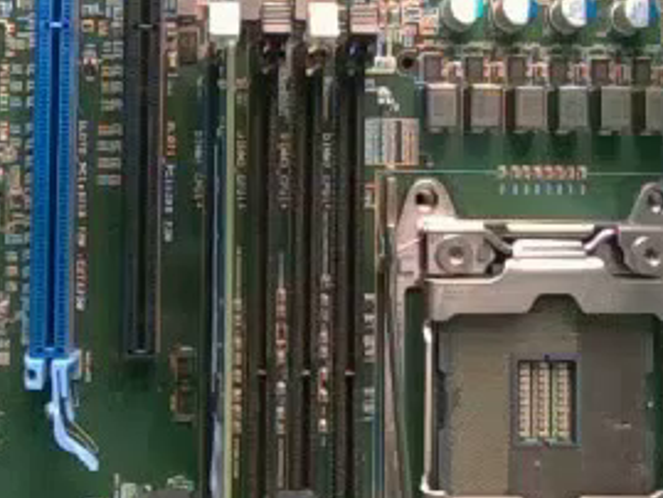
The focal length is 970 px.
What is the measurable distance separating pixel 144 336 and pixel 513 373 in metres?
0.128

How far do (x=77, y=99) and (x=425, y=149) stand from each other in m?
0.122

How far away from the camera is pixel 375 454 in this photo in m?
0.348

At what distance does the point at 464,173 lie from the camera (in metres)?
0.348

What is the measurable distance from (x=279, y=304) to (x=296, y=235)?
0.024 meters

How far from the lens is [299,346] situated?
1.118 feet

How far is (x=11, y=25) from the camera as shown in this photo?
0.321 m

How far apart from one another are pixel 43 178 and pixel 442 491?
17.4cm

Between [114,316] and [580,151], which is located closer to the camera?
[114,316]

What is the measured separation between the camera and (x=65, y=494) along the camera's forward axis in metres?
0.333

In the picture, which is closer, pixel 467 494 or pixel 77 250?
pixel 77 250

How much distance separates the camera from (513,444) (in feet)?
1.162

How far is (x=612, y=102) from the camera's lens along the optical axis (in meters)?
0.353

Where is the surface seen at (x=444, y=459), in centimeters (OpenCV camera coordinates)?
(3.7, 7.2, 35.2)

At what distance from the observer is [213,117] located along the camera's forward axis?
331mm

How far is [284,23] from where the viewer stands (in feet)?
1.080

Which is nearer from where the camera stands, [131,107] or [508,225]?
[131,107]

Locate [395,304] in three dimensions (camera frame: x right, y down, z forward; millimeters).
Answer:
(21, 18, 345)

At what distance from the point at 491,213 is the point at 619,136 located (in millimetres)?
53

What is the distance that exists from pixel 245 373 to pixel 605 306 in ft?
0.416

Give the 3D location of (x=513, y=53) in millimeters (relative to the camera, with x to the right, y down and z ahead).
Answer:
(63, -69, 349)
